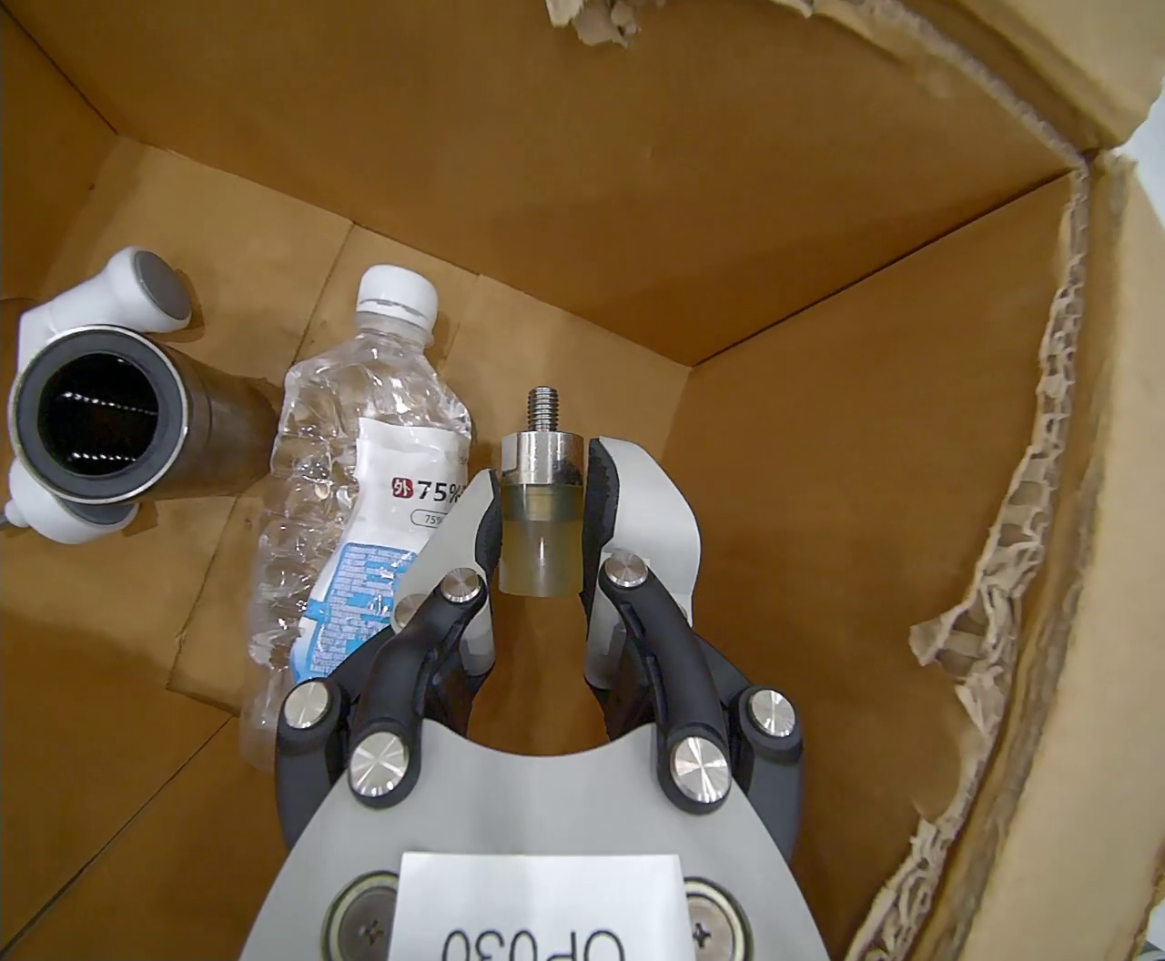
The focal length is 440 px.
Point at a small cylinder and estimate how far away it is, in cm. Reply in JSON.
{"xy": [111, 415], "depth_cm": 12.9}
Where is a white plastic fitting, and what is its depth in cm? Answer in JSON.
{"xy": [139, 295], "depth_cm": 15.5}
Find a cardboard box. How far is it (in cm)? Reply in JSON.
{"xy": [843, 258], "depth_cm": 11.9}
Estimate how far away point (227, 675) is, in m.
0.18
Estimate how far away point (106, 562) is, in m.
0.17
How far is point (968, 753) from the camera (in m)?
0.07
